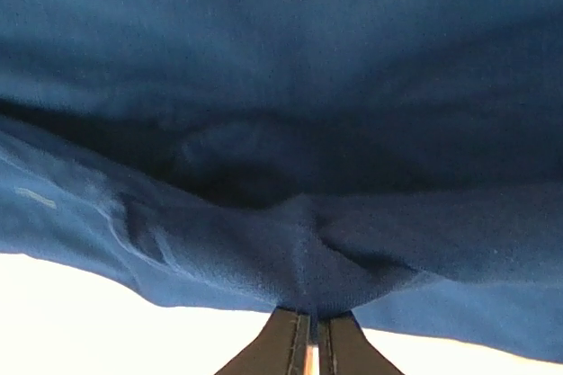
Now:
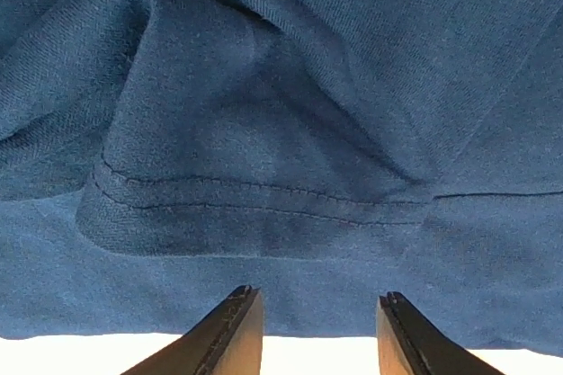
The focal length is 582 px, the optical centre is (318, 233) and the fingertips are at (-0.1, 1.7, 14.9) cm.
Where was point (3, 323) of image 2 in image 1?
[158, 295]
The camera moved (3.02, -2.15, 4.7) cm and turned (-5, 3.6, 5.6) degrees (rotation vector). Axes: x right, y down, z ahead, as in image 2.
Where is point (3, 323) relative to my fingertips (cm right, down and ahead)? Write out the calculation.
In image 1: (158, 295)
Lens distortion: small
Without the rotation = (158, 295) rotated by (5, -3.6, -5.6) degrees = (124, 262)
Disparity in x = 124 - 3 = 121 px
Pixels from centre = 124 - 318 = -194 px
Depth = (focal length * move right - pixels from centre * move ahead) / disparity = (582 * 3.02 - (-194) * 4.7) / 121 = (1757.64 - (-911.8)) / 121 = 2669.44 / 121 = 22.1 cm
Right of the camera ≈ -12.1 cm
Down from the camera ≈ 3.5 cm
Offset = (right, down, depth) - fingertips = (-12.1, 3.5, 22.1) - (-0.1, 1.7, 14.9) = (-12.0, 1.8, 7.2) cm
Would the fingertips close on that exact spot? no
